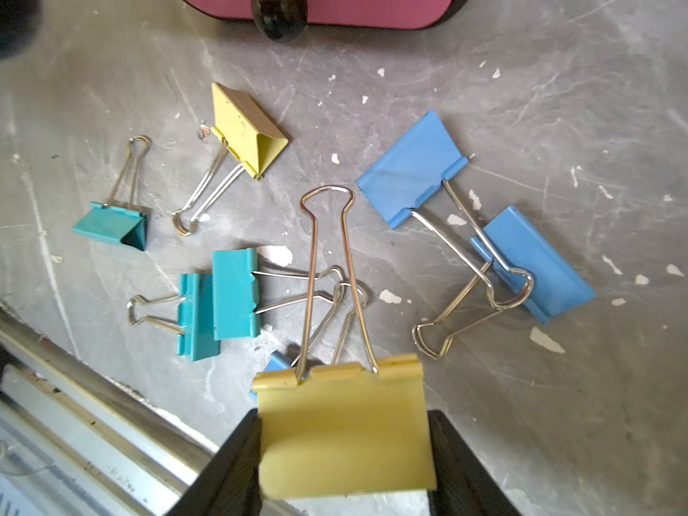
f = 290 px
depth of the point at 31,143 10.3 in or so.
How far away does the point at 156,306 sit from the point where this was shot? It's about 8.3 in away.
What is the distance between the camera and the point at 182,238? I'd estimate 8.2 in.
